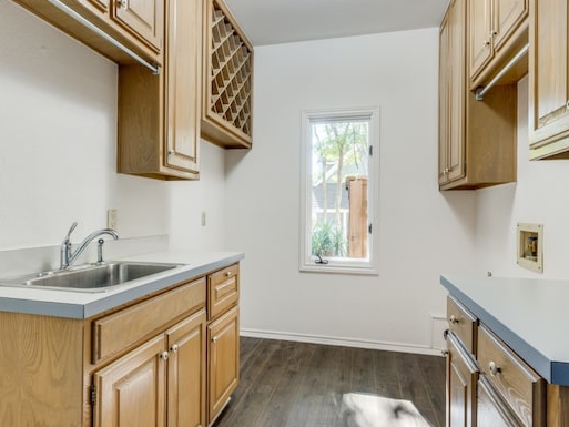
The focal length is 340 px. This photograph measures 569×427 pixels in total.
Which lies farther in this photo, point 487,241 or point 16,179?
point 487,241

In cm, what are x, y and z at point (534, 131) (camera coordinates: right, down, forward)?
(89, -29, 122)

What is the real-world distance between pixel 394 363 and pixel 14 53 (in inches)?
113

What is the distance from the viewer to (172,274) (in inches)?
53.5

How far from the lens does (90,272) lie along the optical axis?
5.01 ft

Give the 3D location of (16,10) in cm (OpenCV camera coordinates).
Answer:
(-100, -76, 130)

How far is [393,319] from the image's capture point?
2875 mm

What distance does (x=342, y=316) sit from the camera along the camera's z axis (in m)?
2.99

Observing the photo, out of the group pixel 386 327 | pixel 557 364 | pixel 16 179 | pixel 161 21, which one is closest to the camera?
pixel 557 364

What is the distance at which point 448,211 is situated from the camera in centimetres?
279

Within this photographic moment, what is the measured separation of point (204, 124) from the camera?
233 cm

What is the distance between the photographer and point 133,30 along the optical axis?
4.95 ft

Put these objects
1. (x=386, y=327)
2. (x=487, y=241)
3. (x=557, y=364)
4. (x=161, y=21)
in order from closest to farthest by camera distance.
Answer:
(x=557, y=364), (x=161, y=21), (x=487, y=241), (x=386, y=327)

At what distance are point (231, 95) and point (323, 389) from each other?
2.24 meters

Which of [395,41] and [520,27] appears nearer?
[520,27]

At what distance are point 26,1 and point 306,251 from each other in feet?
7.91

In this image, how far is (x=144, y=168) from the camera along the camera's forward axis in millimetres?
1783

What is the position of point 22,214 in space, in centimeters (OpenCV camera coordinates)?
(-101, 0, 134)

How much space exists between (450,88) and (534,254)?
1.29m

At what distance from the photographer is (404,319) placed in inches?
112

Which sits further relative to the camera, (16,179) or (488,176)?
(488,176)

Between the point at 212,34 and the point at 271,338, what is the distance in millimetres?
2514

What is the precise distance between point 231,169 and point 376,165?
52.0 inches
